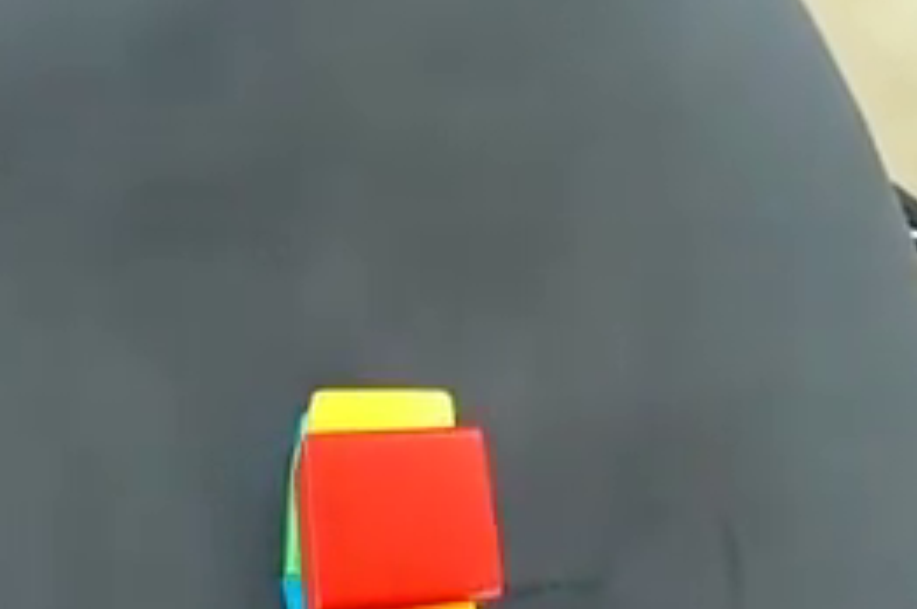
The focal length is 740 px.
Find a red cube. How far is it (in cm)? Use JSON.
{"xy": [393, 502], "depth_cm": 11.0}
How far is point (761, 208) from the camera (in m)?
0.32
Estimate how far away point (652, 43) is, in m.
0.34
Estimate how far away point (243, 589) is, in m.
0.22
